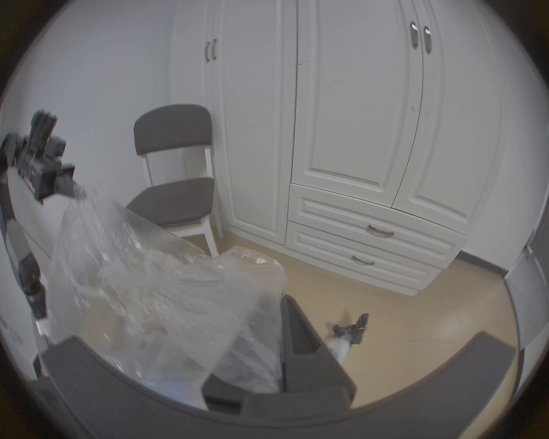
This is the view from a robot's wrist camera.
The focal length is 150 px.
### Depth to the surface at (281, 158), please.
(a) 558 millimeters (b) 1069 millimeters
a

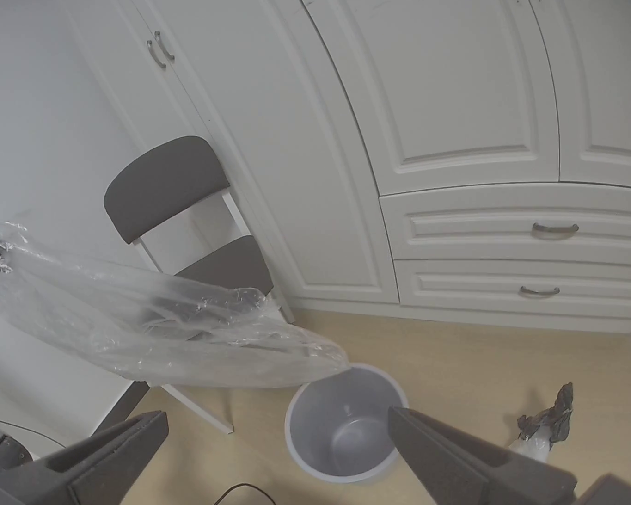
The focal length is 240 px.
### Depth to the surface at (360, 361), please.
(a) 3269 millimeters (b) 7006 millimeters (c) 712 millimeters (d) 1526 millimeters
c

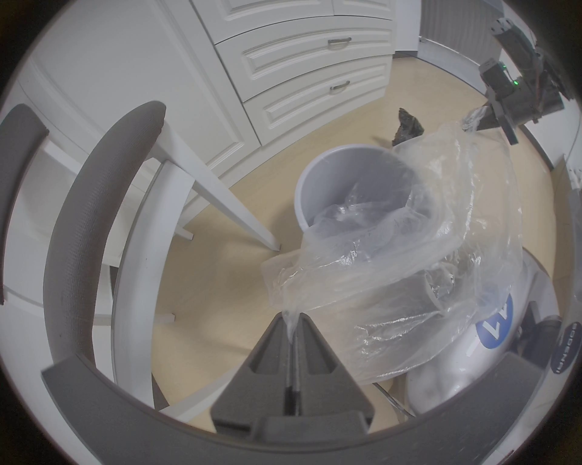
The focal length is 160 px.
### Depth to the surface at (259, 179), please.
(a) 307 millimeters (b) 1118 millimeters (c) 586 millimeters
c

